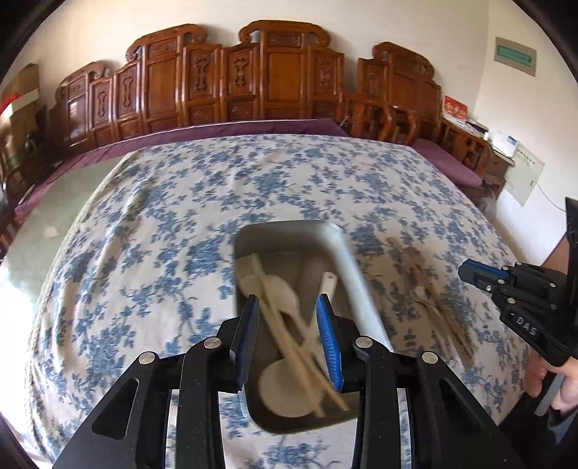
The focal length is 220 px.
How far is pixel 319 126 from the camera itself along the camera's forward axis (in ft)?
3.36

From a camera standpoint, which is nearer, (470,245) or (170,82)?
(470,245)

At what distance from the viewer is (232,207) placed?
348 mm

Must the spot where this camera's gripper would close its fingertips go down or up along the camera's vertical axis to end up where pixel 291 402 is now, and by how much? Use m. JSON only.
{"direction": "down", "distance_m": 0.092}

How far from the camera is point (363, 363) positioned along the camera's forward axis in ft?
0.23

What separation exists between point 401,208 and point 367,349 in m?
0.38

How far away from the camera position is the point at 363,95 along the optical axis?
2.911ft

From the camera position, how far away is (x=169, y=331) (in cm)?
20.1

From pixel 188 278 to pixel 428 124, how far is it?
1.71 metres

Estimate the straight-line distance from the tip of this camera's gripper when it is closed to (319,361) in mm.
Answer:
97

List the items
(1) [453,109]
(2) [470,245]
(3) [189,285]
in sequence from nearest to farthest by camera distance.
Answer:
1. (3) [189,285]
2. (2) [470,245]
3. (1) [453,109]

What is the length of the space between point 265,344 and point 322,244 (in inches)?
5.44

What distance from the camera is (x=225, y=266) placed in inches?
10.56

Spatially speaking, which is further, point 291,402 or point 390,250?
point 390,250

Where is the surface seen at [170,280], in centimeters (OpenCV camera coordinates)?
(-14.7, 4.3, 24.5)

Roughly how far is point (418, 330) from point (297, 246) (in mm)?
186

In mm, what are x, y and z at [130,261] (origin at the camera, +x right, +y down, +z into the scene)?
(-224, 23, 257)

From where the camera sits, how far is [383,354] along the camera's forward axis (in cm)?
6.8

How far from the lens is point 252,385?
157 mm

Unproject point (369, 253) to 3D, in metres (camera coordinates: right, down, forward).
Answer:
(0.113, 0.012, 0.299)

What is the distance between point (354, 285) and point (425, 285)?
0.436 feet

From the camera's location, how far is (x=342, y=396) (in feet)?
0.51

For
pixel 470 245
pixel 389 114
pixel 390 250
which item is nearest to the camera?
pixel 390 250

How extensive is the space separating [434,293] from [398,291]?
0.06 m

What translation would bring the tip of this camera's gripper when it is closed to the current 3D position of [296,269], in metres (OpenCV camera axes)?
(0.010, -0.006, 0.139)

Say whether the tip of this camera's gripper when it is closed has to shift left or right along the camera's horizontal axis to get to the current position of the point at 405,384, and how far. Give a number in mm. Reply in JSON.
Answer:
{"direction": "right", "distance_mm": 43}

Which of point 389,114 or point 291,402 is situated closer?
point 291,402
